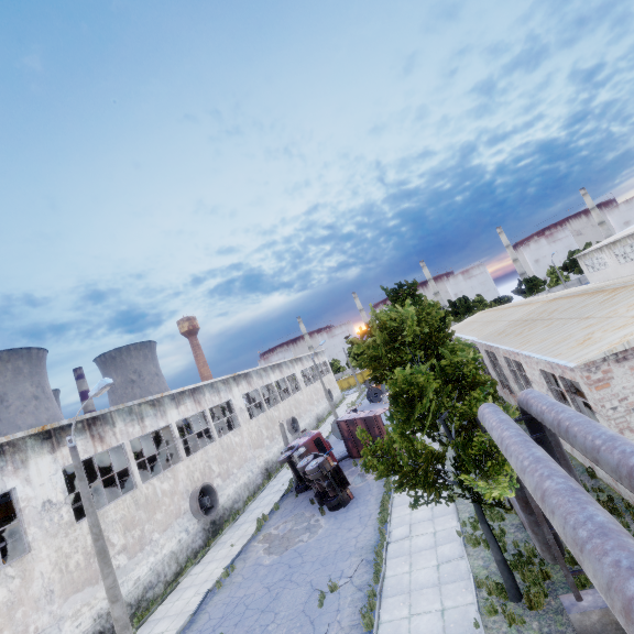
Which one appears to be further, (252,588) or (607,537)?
(252,588)

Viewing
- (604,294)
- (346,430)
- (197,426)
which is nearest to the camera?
(604,294)

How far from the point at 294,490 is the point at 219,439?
702 centimetres

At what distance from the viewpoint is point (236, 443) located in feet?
98.7

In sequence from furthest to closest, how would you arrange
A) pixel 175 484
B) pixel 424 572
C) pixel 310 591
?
pixel 175 484
pixel 310 591
pixel 424 572

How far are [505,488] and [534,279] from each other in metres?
85.5

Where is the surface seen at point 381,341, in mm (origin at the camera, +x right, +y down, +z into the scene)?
(1835, 712, 10132)

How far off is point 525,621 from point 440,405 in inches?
222

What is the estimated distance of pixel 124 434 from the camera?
20.5 m

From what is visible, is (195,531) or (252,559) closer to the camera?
(252,559)

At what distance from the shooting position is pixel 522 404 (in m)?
8.64

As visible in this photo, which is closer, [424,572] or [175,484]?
[424,572]

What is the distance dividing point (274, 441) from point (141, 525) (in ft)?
58.4

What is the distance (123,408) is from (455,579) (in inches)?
741

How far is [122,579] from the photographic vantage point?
17.2 meters

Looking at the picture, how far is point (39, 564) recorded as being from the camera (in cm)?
1447

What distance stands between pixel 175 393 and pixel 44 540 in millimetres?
11464

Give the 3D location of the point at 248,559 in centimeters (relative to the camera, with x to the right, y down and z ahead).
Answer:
(-360, 1263, 1869)

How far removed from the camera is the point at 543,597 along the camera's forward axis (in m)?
9.45

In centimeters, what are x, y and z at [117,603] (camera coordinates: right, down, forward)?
(-680, 975, 1222)

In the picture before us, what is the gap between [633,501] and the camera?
11.4 meters

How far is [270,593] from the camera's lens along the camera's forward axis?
587 inches

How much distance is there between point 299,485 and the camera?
26.2 meters
